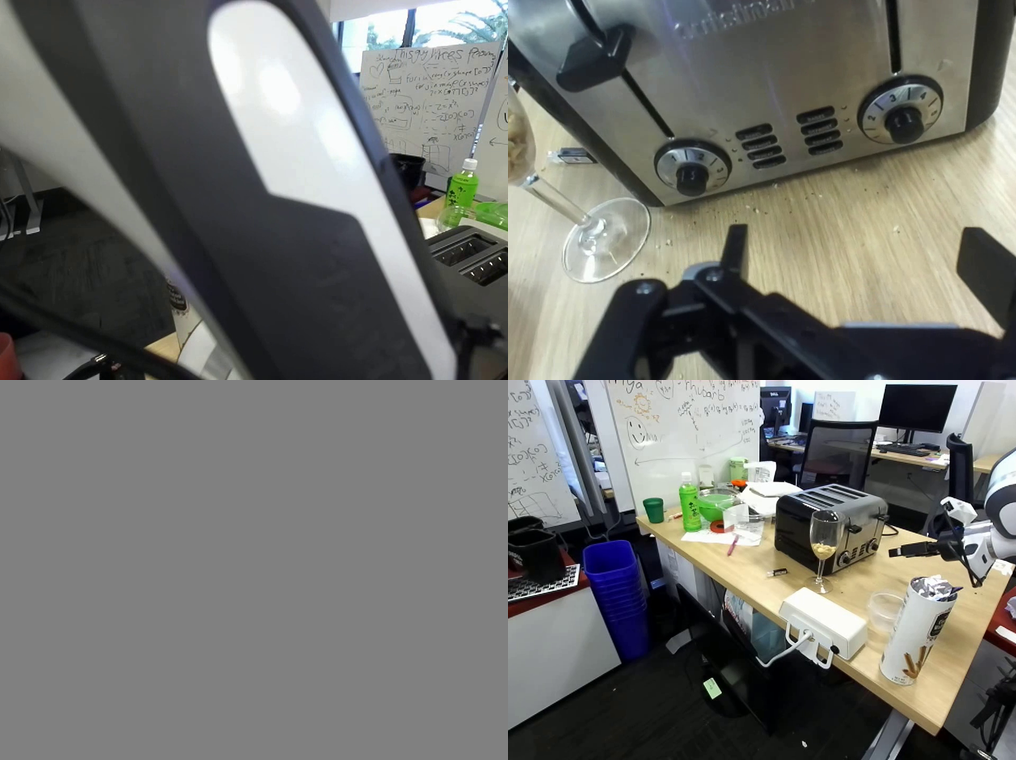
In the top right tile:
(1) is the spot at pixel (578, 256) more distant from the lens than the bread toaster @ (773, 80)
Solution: yes
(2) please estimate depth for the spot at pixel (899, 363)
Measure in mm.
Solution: roughly 81 mm
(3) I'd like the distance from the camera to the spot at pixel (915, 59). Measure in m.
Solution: roughly 0.203 m
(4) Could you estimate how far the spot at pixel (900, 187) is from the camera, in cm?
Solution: roughly 25.8 cm
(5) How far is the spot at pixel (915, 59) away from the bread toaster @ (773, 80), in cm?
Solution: roughly 7.7 cm
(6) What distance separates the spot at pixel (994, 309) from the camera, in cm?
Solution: roughly 13.0 cm
